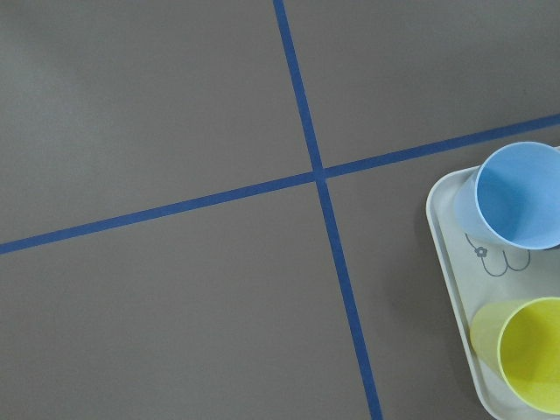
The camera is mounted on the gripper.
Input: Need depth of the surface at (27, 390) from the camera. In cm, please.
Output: Close to 38.4 centimetres.
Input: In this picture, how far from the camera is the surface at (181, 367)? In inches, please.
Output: 14.8 inches or so.
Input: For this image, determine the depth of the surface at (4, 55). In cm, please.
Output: Maybe 43.1 centimetres.
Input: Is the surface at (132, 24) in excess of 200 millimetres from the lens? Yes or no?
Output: yes
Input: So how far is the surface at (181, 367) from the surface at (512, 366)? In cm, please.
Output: roughly 28.9 centimetres
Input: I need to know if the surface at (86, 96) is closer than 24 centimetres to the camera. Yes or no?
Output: no
